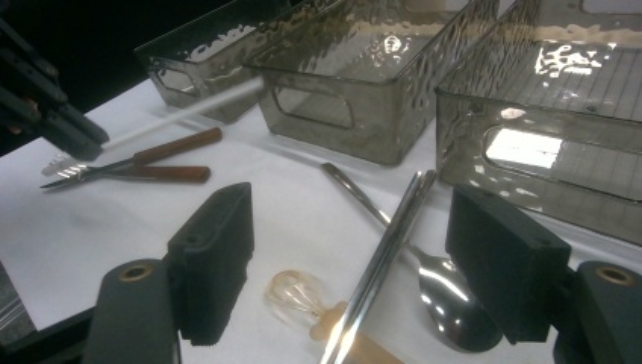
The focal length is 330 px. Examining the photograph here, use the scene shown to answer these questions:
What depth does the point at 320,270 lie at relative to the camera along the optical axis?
215 millimetres

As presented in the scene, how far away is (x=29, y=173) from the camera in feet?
1.279

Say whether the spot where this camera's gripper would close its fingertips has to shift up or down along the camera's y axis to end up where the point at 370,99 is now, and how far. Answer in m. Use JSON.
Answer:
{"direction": "up", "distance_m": 0.065}

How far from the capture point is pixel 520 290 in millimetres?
70

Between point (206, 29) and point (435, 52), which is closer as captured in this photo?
point (435, 52)

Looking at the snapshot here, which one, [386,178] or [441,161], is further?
[386,178]

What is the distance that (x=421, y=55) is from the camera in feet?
0.794

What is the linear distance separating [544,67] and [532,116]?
0.215 m

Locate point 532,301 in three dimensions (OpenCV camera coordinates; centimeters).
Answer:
(4.5, 2.5, 7.0)

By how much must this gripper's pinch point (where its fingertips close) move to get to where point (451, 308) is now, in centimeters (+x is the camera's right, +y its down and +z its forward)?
(6.1, 6.1, 6.2)

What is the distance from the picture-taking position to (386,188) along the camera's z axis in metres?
0.255

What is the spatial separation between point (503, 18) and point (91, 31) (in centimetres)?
58.0

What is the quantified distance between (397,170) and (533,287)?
0.202 metres

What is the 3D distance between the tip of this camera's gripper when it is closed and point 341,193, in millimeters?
150

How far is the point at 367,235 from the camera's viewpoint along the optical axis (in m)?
0.227

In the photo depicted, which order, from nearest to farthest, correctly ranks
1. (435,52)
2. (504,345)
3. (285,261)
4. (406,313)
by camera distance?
(504,345) < (406,313) < (285,261) < (435,52)

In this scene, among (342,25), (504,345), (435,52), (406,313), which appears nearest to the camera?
(504,345)

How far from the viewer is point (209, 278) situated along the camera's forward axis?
0.068 metres

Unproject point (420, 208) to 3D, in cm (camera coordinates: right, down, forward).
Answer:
(6.6, 1.7, 21.9)

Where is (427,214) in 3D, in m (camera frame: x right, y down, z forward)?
(0.074, 0.022, 0.229)

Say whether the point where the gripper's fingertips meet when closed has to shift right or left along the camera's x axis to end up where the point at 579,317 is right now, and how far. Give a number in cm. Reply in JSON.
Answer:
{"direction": "right", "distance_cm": 3.9}

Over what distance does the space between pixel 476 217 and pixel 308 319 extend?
0.137 meters

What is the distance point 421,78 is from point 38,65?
0.967 feet

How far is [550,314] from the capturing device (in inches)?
2.73

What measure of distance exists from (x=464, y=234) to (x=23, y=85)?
31.5 centimetres

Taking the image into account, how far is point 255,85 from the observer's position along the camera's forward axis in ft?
0.988

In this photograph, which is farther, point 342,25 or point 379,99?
point 342,25
